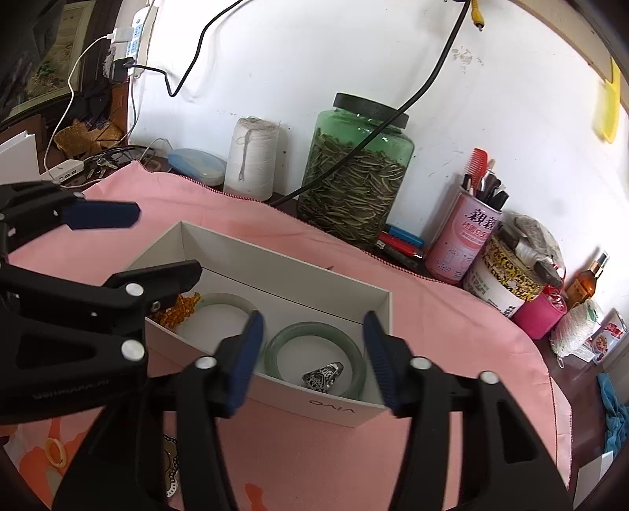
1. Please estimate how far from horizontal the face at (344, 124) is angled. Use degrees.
82 deg.
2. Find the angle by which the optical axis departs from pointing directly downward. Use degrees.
52 deg.
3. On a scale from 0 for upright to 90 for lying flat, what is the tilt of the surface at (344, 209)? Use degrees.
2 deg.
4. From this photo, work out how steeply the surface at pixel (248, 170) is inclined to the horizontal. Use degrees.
82 deg.
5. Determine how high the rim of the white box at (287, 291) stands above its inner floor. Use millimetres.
42 mm.
